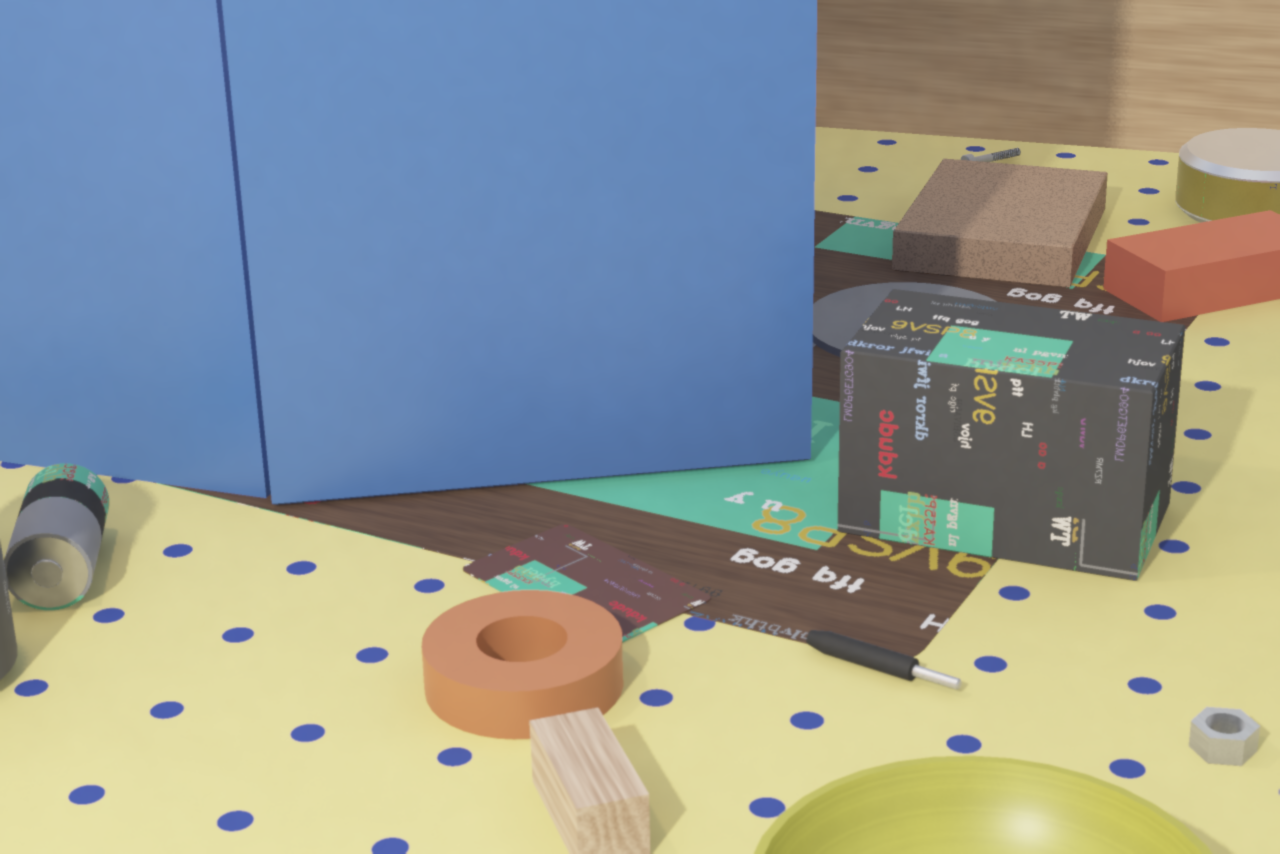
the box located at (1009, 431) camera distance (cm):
83.5
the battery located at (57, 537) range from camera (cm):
82.5
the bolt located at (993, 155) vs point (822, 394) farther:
bolt located at (993, 155)
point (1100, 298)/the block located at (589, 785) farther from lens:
point (1100, 298)
